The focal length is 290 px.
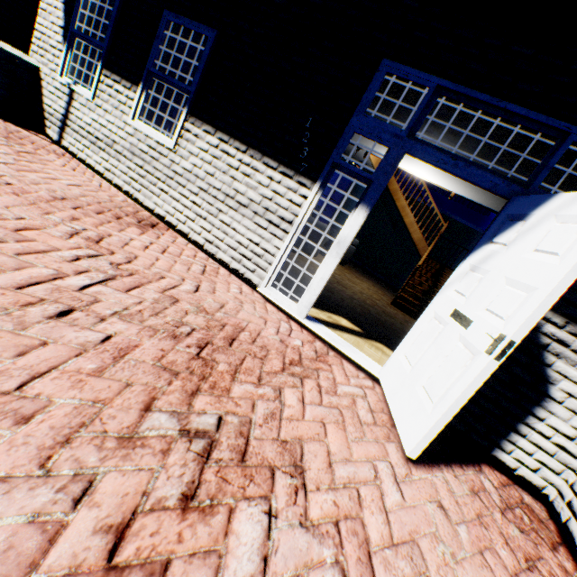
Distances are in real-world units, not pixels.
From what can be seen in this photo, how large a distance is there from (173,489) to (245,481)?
1.19 ft

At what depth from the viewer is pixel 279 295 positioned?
3.79 m

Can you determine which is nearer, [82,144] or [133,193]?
[133,193]

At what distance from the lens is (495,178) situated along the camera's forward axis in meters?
2.73

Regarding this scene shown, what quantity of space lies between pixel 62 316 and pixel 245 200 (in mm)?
2595

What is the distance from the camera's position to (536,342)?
272 centimetres

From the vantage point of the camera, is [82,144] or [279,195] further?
[82,144]

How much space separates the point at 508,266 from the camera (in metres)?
2.24

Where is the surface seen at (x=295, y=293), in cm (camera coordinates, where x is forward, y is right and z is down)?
(445, 10, 8)

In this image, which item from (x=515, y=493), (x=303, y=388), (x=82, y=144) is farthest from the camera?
(x=82, y=144)

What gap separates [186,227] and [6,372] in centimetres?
323

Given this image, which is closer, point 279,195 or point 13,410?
point 13,410

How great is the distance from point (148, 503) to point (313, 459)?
1.01 meters

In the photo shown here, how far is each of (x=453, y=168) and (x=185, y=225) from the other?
3469mm

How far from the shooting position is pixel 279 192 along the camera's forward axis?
3.64m

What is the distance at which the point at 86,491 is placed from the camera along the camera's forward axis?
1.09 m

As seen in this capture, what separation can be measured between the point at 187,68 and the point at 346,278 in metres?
5.83

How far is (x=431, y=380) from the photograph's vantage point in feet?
7.85

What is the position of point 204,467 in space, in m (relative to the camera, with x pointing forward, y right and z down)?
(1.41, -0.41, 0.88)

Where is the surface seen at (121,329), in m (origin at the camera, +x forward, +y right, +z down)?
(1.95, -1.13, 0.28)

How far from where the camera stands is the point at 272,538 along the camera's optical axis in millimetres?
1289

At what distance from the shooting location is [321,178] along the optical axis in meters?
3.39

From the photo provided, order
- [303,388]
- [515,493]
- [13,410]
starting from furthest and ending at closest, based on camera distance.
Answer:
[515,493]
[303,388]
[13,410]
